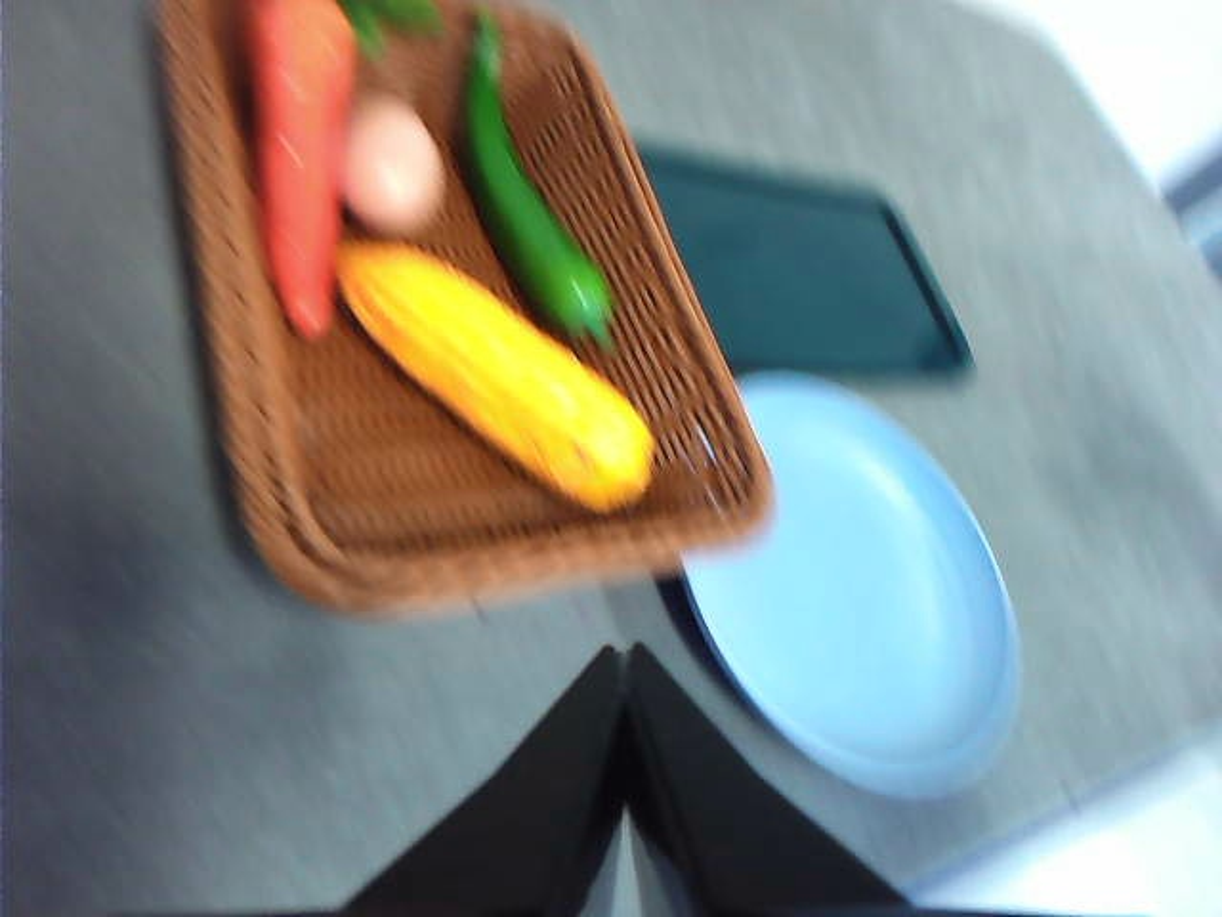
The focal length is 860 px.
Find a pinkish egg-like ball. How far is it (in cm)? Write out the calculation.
Location: (392, 163)
Edge pixels: (384, 229), (404, 103)
Size in the image = √((404 - 384)² + (229 - 103)²) = 128 px
Real size ≈ 5.6 cm
Depth = focal length × real size / size in the image = 860 × 5.6 / 128 = 37.6 cm
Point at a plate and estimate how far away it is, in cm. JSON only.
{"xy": [869, 593], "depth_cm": 44.3}
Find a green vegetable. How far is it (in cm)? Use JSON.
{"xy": [535, 230], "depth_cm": 38.9}
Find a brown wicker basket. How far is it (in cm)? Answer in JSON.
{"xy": [258, 469], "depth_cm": 24.7}
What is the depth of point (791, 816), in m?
0.078
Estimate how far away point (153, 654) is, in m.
0.270
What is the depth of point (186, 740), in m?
0.264
